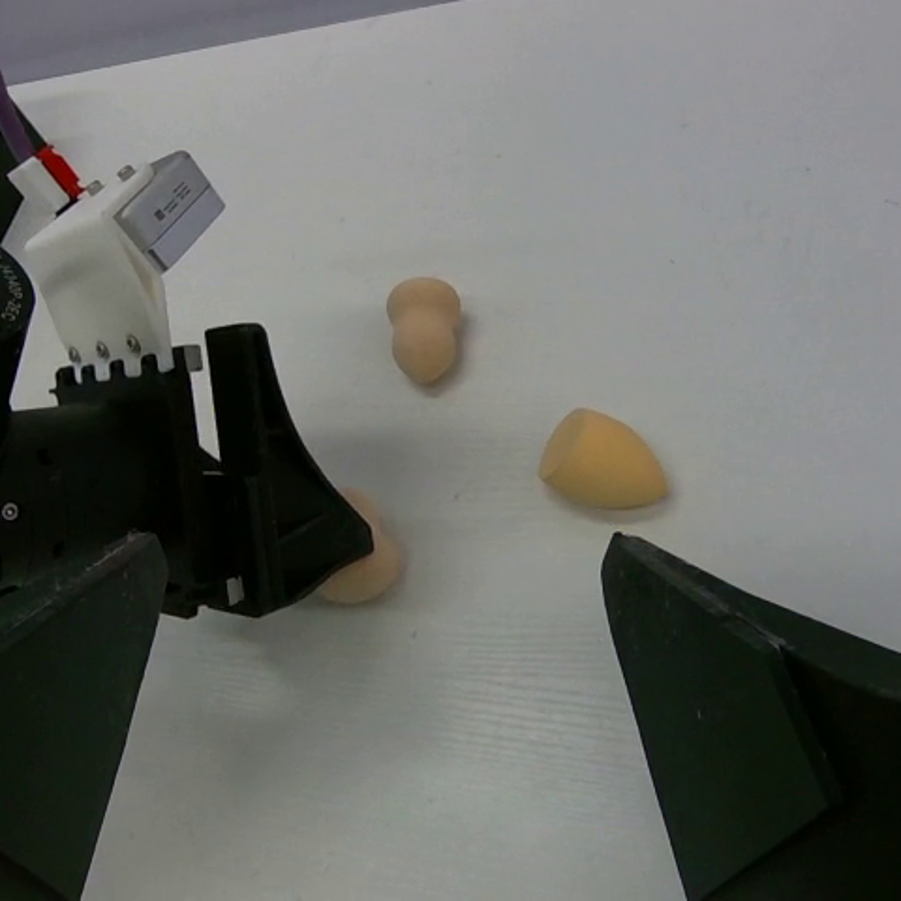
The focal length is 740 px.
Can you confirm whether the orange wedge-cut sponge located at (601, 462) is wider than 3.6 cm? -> yes
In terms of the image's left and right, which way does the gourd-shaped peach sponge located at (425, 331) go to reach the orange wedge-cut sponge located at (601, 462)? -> right
